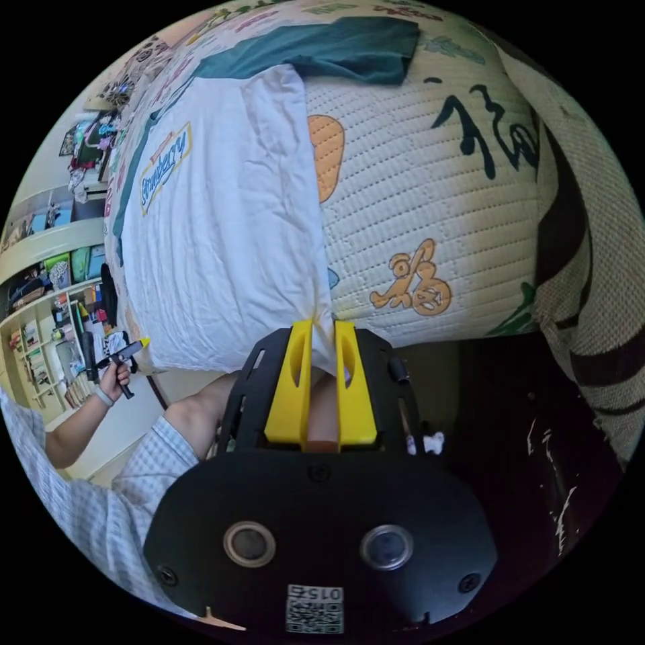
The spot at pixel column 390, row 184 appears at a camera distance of 0.125 m.
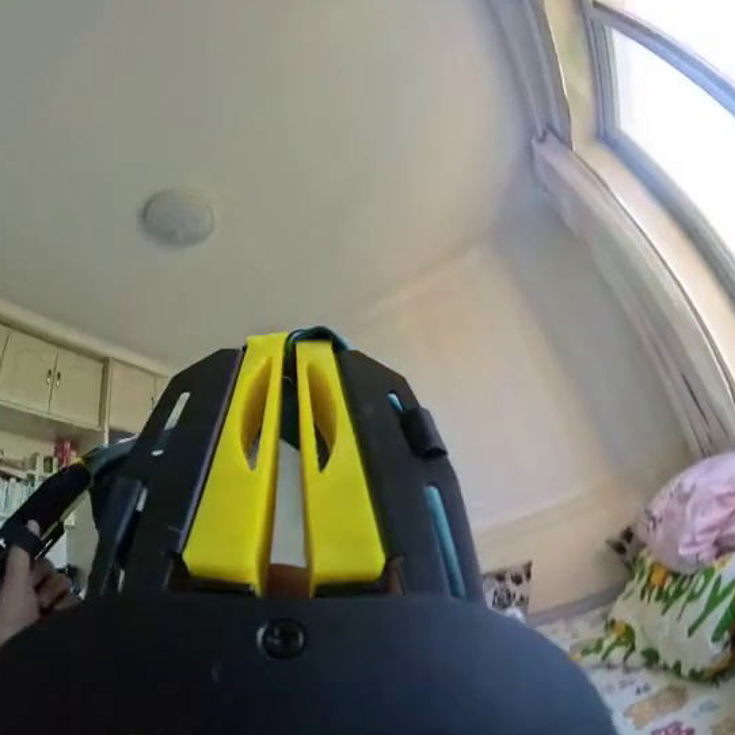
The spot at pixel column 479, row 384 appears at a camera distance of 2.860 m.
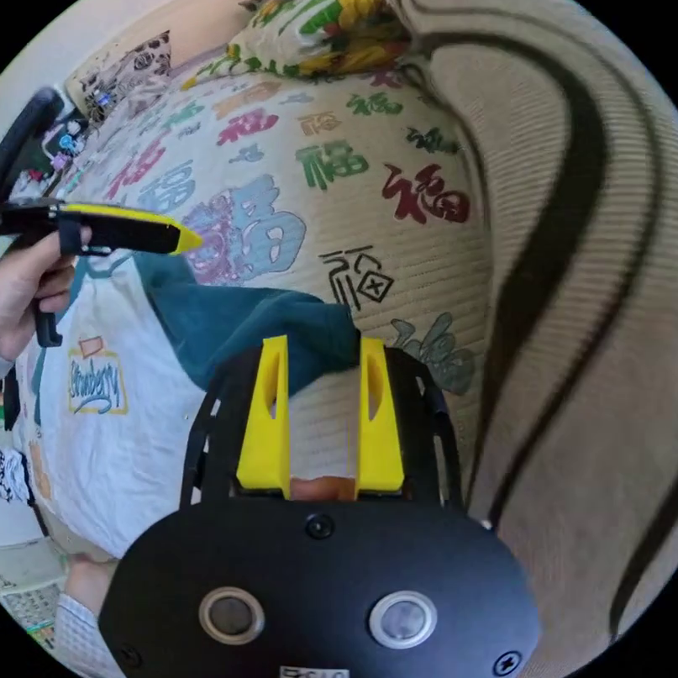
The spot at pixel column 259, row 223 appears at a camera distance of 0.301 m.
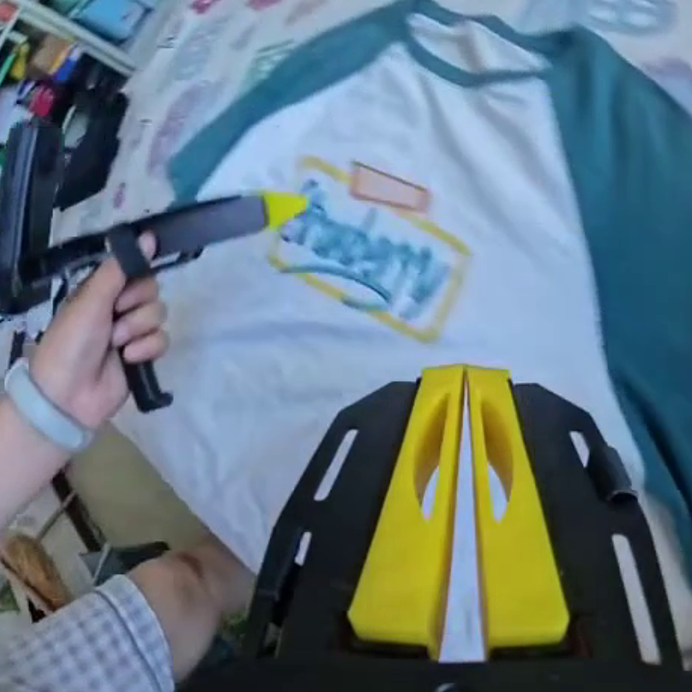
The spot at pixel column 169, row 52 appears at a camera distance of 0.861 m.
